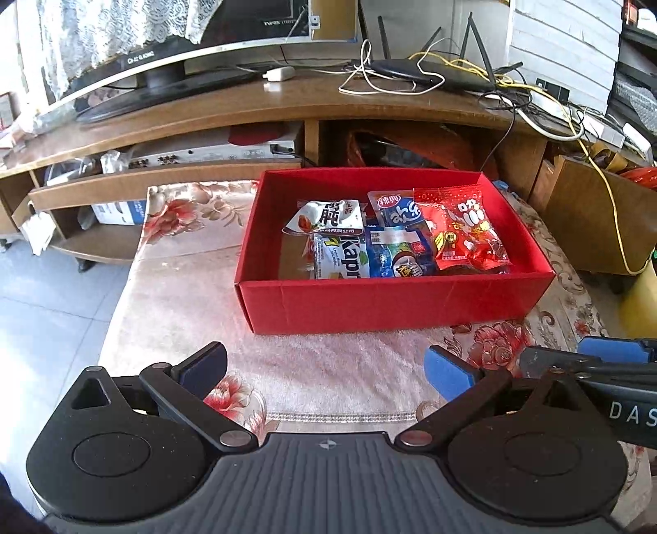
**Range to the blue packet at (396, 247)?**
28 cm

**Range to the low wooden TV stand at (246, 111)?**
35 cm

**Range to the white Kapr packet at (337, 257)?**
27 cm

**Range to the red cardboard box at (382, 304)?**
24 cm

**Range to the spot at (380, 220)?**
33 cm

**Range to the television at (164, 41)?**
42 cm

